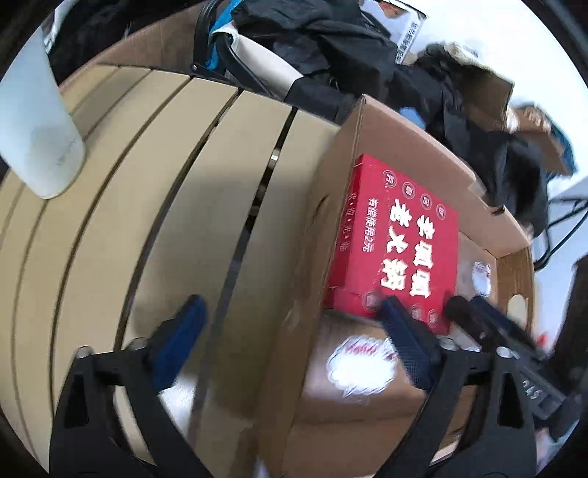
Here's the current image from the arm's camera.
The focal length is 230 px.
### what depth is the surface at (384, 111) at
Approximately 12.5cm.

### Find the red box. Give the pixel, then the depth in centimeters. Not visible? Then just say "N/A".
(400, 239), 12.9cm

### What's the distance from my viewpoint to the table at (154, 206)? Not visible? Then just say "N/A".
Approximately 12.7cm.

